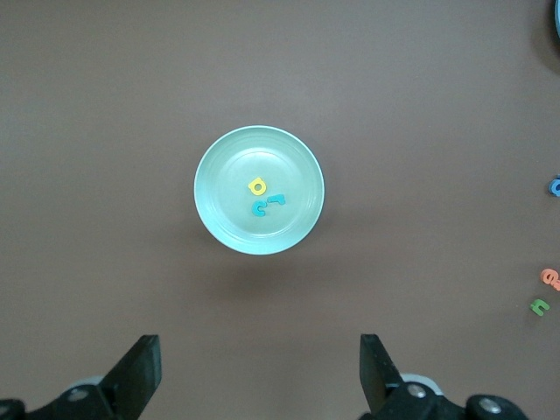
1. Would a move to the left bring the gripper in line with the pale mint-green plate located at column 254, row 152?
yes
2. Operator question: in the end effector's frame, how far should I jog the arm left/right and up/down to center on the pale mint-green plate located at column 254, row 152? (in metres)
0.034 left / 0.124 up
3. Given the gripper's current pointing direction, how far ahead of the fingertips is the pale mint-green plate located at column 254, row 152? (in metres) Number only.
0.371
